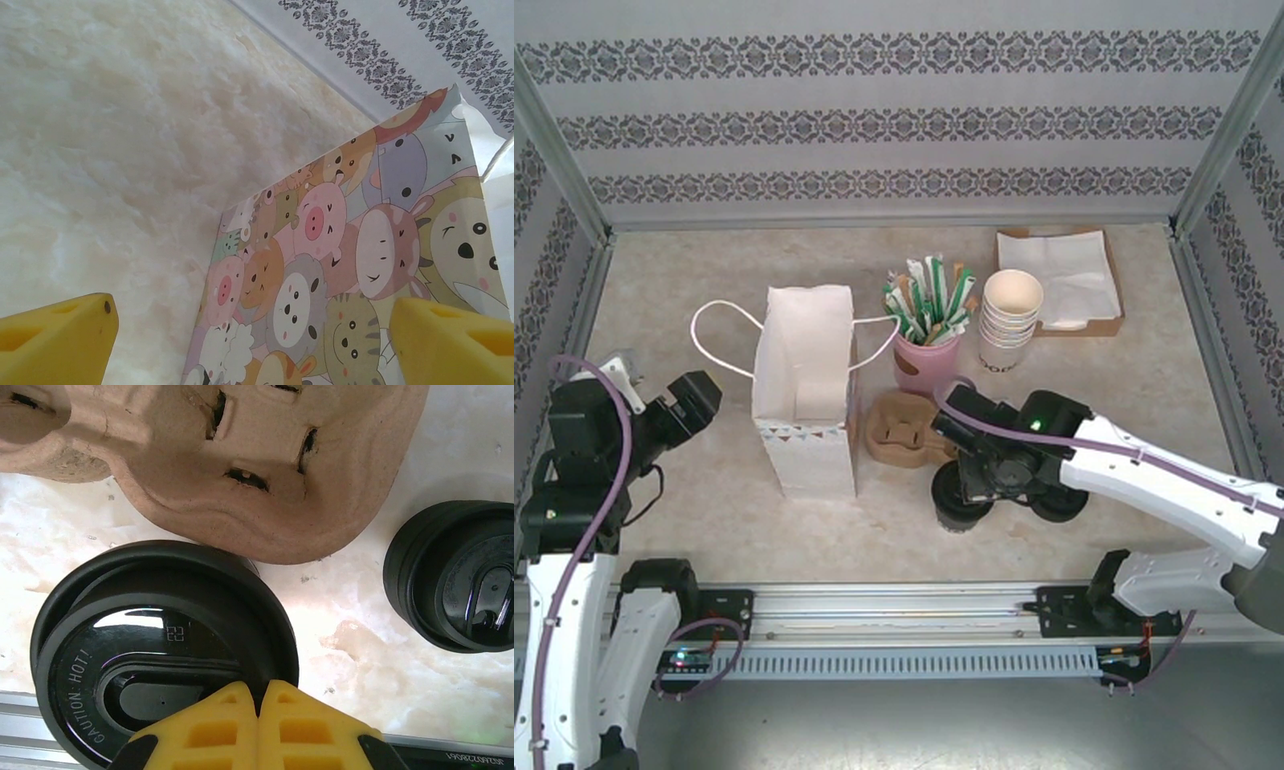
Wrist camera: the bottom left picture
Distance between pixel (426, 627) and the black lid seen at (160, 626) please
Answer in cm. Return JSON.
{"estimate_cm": 16}

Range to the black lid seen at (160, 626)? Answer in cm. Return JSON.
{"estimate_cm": 9}

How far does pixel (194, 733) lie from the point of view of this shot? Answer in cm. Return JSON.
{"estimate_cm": 7}

